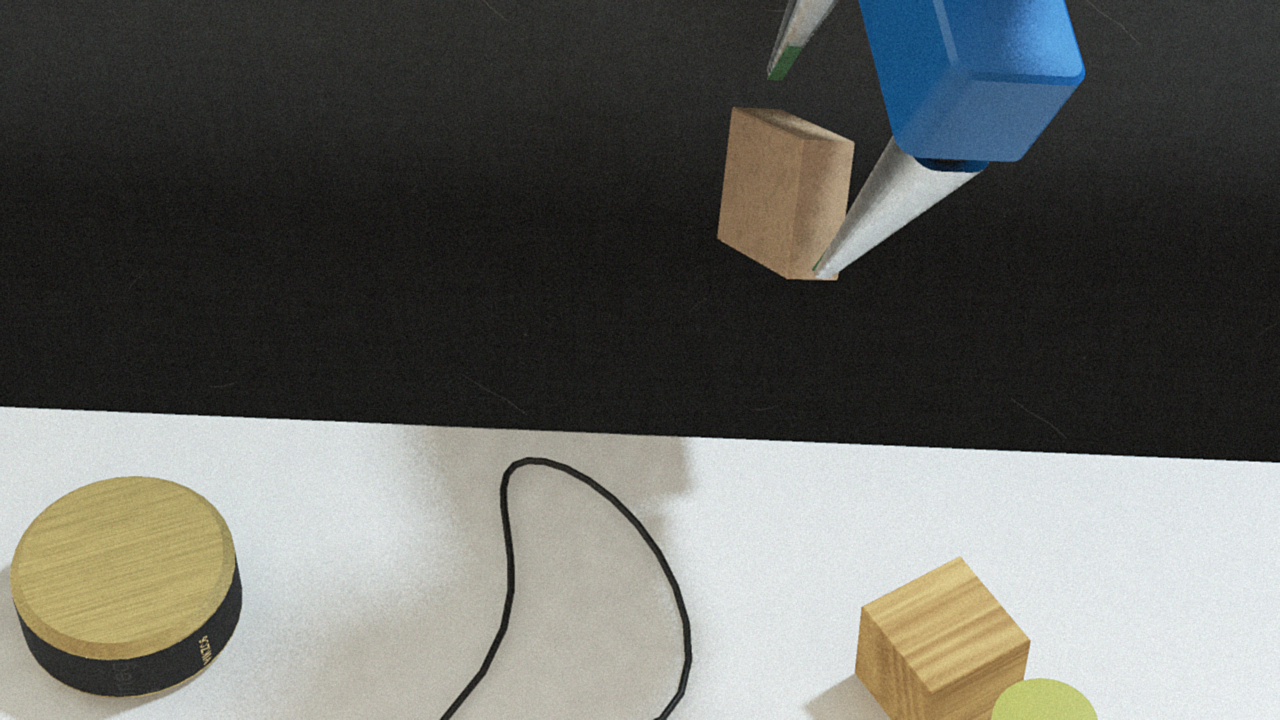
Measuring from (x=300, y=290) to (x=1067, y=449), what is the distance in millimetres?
365

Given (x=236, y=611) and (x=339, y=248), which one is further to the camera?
(x=339, y=248)

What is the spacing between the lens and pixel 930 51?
3.029 feet

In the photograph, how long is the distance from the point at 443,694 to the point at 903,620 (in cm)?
17.7

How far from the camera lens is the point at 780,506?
112.8 centimetres

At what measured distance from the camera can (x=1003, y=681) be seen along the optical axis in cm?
104.4

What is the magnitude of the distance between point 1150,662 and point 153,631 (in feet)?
1.239

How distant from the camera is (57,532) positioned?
1.076 m

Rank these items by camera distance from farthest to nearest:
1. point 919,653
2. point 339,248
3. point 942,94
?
point 339,248
point 919,653
point 942,94

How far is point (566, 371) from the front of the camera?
1.302 m

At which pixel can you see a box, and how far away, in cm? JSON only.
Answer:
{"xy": [783, 190], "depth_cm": 106.4}

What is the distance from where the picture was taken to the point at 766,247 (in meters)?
1.078

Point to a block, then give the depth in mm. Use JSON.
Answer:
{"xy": [939, 647], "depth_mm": 1031}

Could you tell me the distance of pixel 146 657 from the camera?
1.047 meters

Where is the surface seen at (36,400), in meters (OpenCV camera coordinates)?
(-0.287, 0.019, 1.341)

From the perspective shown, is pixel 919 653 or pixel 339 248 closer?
pixel 919 653

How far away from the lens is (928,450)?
3.759 feet

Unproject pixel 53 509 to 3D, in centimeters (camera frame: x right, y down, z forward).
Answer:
(-22.5, 5.7, 108.3)

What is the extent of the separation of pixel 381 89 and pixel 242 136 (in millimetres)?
69
